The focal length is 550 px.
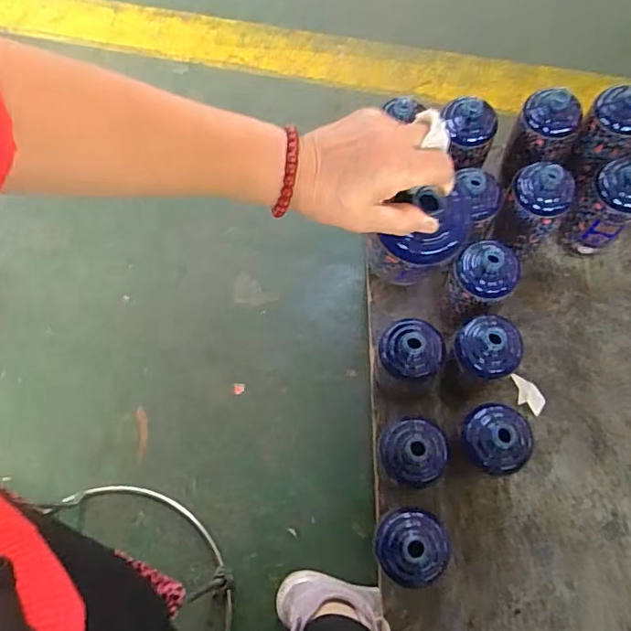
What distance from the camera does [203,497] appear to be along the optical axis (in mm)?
874

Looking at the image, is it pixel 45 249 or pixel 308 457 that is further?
pixel 45 249

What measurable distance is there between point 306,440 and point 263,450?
0.072m

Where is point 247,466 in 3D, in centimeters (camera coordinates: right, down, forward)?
(-11.1, 24.6, 89.0)

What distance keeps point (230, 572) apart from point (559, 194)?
2.321 ft

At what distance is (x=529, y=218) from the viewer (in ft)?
2.416

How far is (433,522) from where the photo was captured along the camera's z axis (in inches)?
24.44

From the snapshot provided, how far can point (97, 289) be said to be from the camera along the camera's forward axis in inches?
38.52

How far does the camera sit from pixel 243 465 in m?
0.891

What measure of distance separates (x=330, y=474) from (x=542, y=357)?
37.3 centimetres

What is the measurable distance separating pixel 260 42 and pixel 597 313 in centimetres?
85.0

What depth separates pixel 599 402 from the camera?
78.6cm

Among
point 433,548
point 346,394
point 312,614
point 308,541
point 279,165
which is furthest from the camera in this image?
point 346,394

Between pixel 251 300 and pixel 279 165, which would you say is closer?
pixel 279 165

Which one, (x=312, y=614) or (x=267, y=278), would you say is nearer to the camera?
(x=312, y=614)

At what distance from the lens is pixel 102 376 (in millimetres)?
931

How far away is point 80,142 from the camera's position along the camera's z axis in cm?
32.5

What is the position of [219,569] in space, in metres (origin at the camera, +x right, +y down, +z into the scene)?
(-0.144, 0.379, 0.817)

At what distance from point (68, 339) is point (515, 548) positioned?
2.551 feet

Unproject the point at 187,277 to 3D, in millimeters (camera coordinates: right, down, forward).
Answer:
(-228, -68, 979)

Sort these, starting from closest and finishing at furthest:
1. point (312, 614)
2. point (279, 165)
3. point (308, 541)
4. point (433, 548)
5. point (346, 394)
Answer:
point (279, 165)
point (433, 548)
point (312, 614)
point (308, 541)
point (346, 394)

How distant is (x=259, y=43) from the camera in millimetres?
1149

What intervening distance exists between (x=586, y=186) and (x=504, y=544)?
0.524 meters
